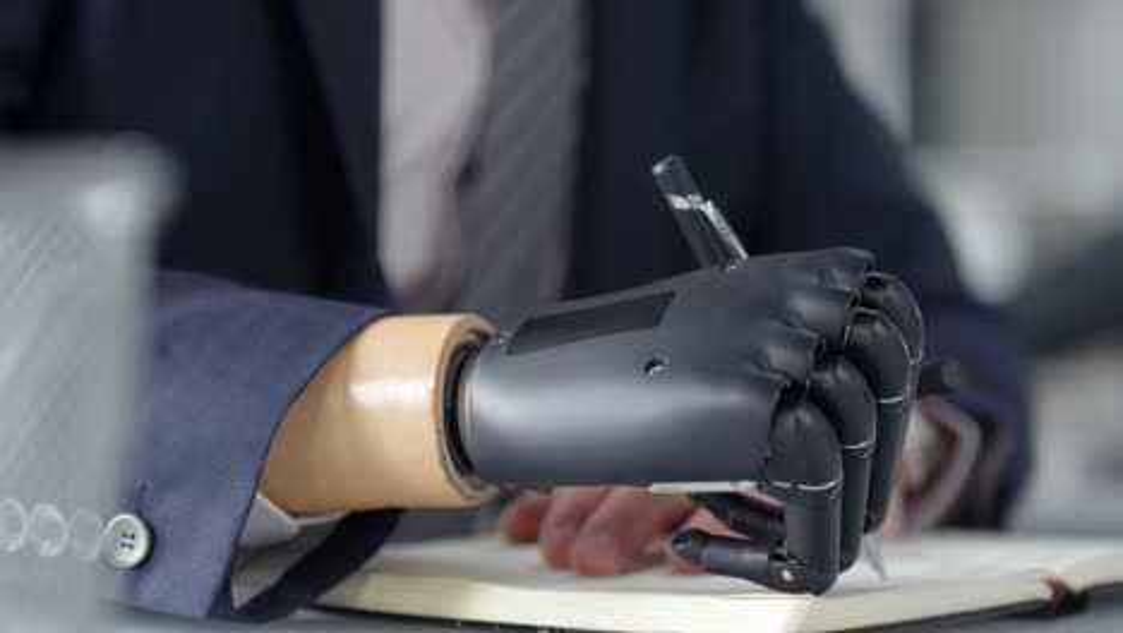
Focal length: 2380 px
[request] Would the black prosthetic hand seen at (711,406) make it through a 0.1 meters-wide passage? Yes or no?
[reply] yes
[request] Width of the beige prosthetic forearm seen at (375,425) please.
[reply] 7.6 centimeters
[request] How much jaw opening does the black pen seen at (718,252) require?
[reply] 1.1 centimeters
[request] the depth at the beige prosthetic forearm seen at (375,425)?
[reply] 67.6 centimeters
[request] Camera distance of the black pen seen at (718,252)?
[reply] 65.4 centimeters
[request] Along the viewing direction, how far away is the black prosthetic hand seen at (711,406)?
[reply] 60.5 centimeters
